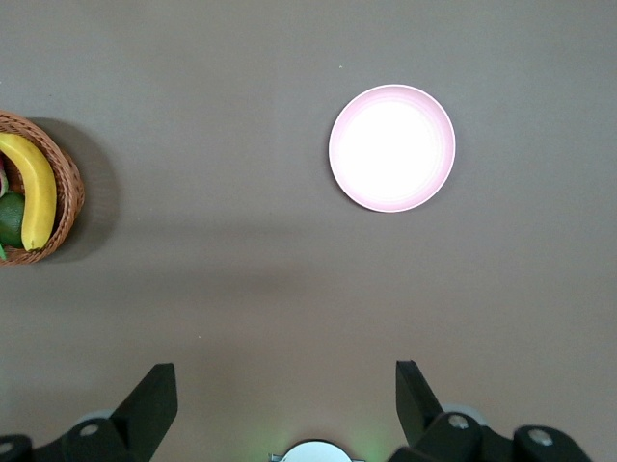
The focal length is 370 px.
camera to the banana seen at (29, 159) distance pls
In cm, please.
Close to 56.9 centimetres.
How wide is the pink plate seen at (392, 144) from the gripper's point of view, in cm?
Around 19.6 centimetres across.
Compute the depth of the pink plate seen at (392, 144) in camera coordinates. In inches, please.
I'd estimate 23.4 inches.
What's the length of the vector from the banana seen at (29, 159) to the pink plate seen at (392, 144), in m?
approx 0.565 metres
